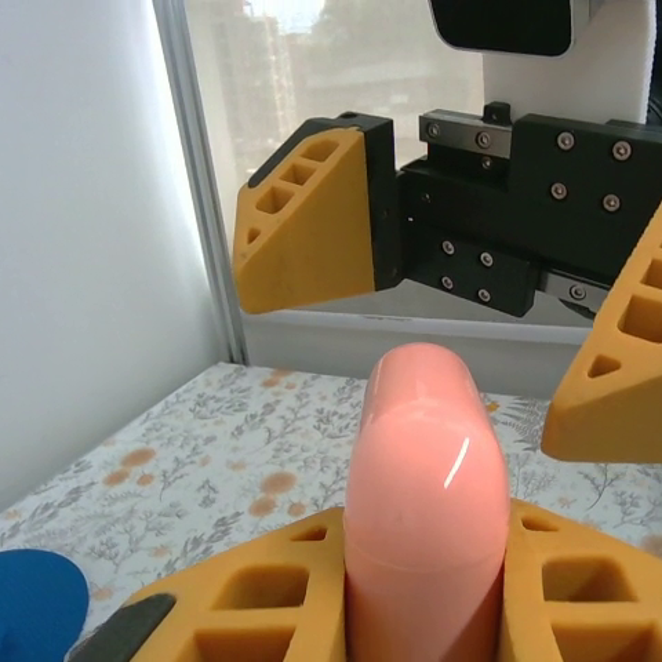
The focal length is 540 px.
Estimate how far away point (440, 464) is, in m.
0.064
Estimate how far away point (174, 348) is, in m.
0.879
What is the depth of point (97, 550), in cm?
53.5
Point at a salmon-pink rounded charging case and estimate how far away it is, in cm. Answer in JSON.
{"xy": [426, 493], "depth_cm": 6.3}
